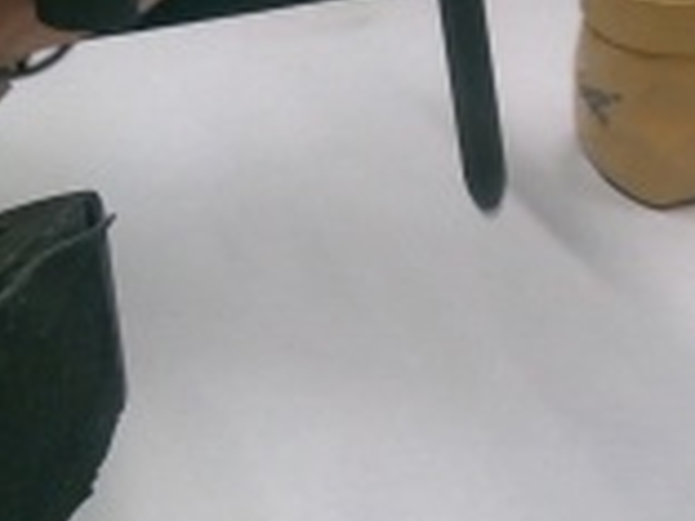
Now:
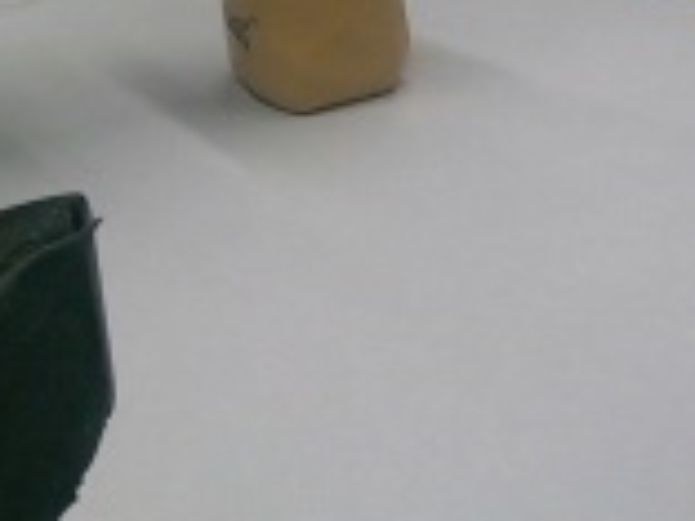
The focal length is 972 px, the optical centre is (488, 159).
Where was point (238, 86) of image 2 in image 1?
[585, 164]
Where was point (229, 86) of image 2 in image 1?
[573, 160]
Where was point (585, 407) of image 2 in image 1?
out of view
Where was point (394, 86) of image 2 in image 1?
out of view
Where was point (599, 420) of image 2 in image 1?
out of view
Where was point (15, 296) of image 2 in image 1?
on the gripper
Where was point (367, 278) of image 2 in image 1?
out of view
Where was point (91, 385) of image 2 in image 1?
on the gripper
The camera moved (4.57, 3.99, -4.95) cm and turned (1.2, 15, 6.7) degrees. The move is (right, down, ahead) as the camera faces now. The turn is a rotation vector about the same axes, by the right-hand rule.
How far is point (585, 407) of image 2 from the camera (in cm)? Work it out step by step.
In image 1: out of view, so can't triangulate
Depth by eye: about 23.5 cm
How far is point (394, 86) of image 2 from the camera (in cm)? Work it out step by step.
In image 1: out of view, so can't triangulate
Depth by eye: about 41.0 cm
